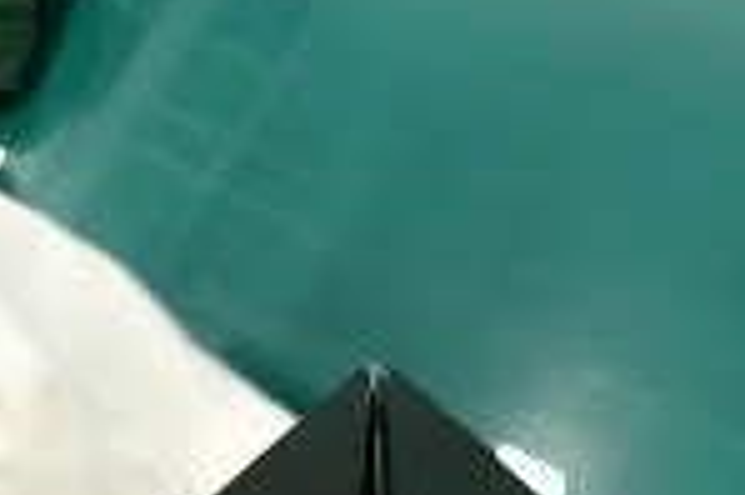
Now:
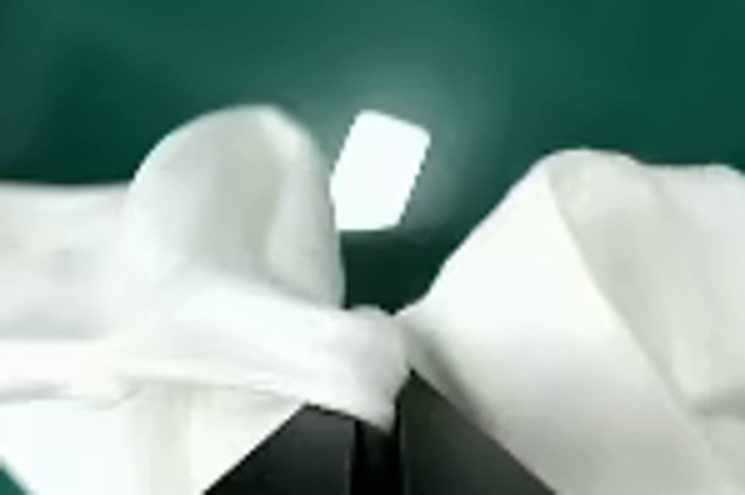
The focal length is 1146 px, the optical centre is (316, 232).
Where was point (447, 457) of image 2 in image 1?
on the gripper
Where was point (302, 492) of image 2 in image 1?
on the gripper
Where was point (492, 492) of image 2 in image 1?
on the gripper
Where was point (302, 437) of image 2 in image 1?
on the gripper
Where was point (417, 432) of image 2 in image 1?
on the gripper
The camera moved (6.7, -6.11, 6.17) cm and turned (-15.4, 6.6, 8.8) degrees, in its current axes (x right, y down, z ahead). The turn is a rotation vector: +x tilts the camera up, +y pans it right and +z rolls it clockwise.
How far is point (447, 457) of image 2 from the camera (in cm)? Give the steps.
Match in image 1: it moves with the camera, so can't triangulate
Depth by eye ≈ 13.2 cm
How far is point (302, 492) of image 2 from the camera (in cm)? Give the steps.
Match in image 1: it moves with the camera, so can't triangulate
Depth by eye ≈ 12.3 cm
